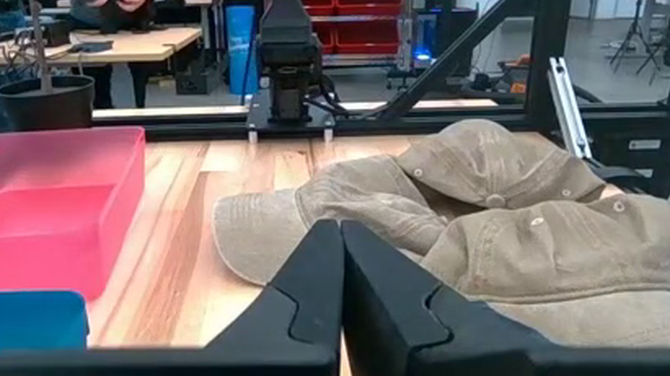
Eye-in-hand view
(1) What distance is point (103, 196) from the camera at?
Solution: about 58.9 centimetres
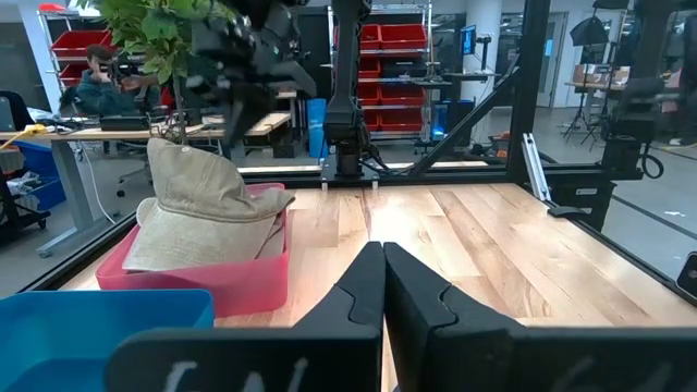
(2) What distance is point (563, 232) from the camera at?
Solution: about 55.3 centimetres
